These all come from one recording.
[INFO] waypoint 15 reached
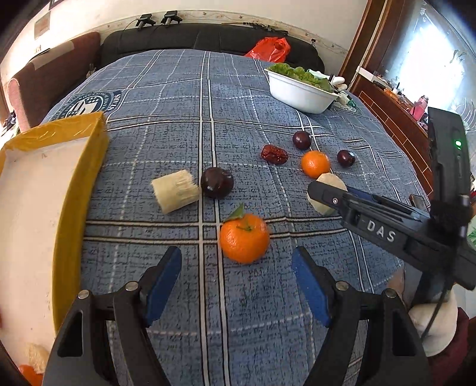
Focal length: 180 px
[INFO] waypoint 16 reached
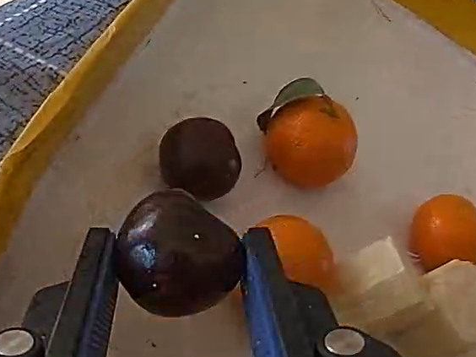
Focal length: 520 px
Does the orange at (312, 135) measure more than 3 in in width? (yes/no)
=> No.
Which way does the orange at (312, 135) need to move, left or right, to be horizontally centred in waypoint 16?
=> Left.
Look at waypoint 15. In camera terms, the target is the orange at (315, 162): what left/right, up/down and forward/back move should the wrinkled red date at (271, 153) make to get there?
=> Right by 2.0 in, down by 0.3 in and back by 0.0 in.
